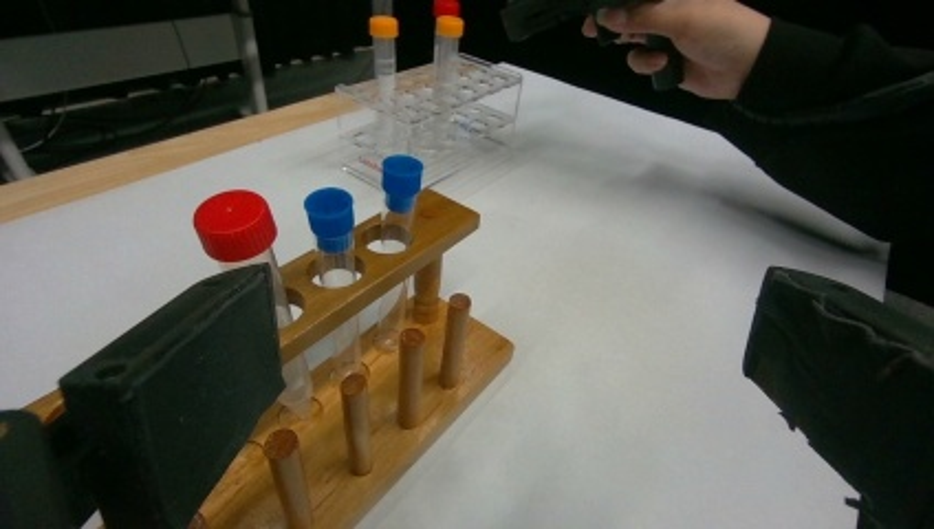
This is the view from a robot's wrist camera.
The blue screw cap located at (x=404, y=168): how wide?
15 millimetres

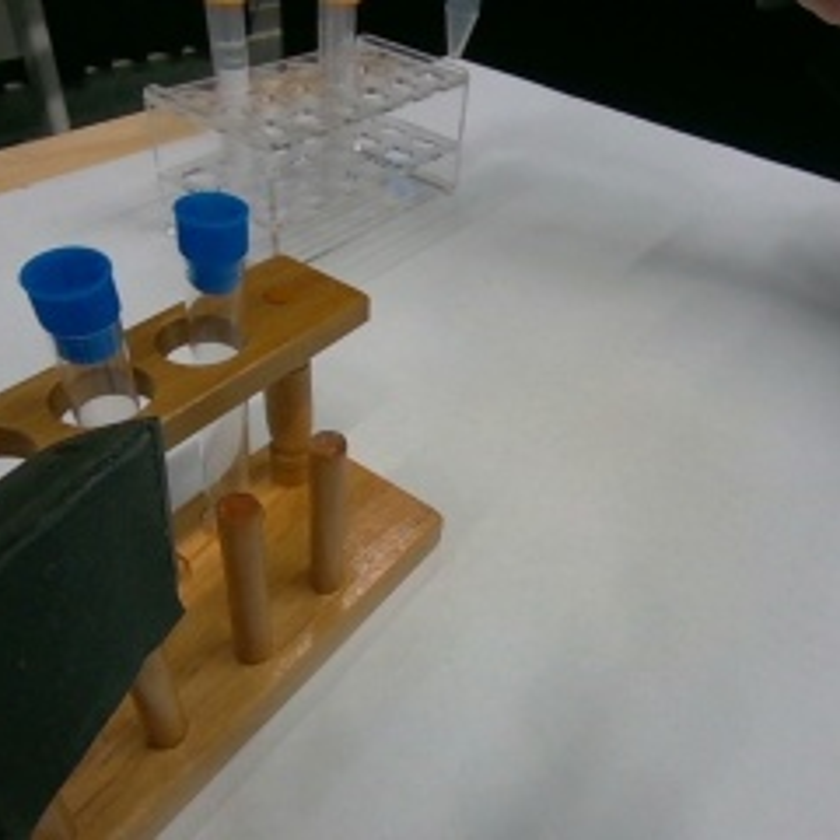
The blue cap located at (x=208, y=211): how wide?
14 millimetres

